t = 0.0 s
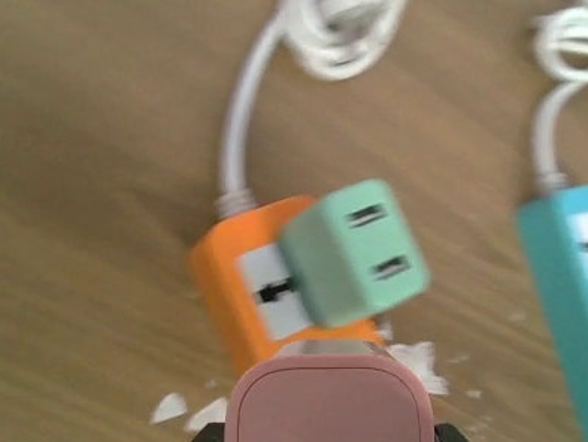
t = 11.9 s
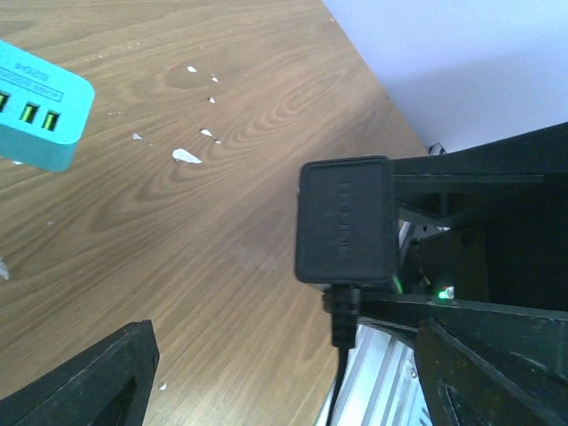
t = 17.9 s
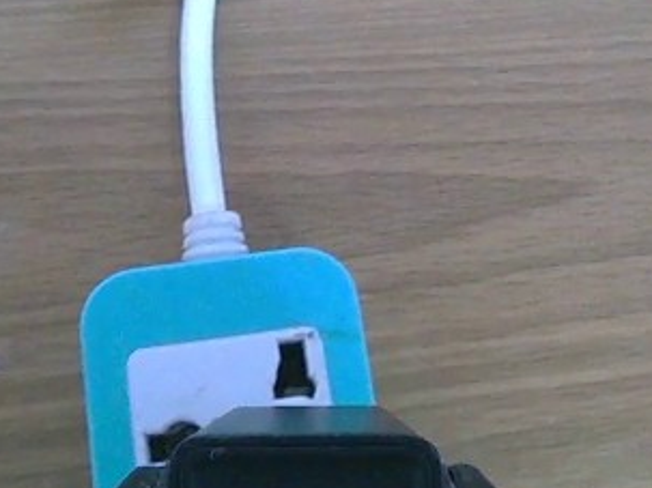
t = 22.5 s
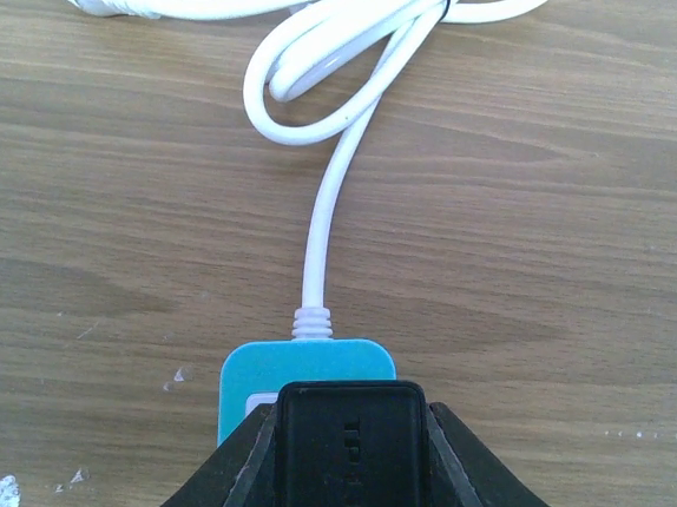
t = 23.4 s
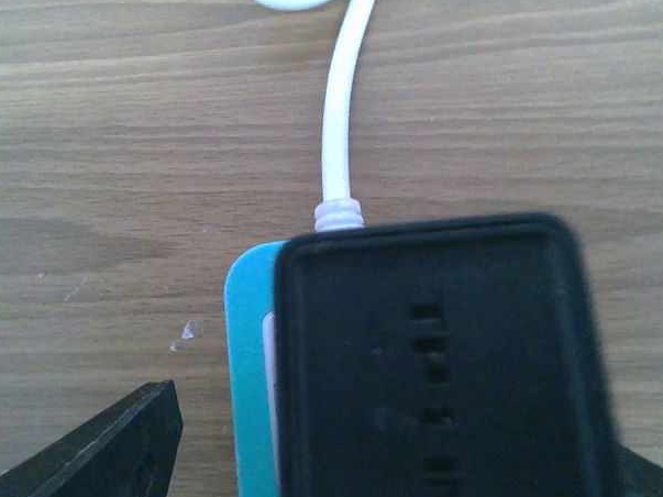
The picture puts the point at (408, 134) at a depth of 12.4 centimetres.
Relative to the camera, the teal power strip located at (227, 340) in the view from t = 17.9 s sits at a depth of 14.6 centimetres.
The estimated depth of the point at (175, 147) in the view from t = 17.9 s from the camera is 18.4 centimetres.
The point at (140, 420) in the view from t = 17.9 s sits 14.2 centimetres from the camera.
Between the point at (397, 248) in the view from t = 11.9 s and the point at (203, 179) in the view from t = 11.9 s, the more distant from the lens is the point at (203, 179) in the view from t = 11.9 s.
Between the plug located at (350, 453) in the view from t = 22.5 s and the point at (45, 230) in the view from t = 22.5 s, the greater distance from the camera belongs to the point at (45, 230) in the view from t = 22.5 s.
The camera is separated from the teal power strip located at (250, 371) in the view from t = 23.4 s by 8.1 centimetres.
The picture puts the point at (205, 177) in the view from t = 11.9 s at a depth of 26.9 centimetres.
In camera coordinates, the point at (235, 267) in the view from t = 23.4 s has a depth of 8.7 centimetres.
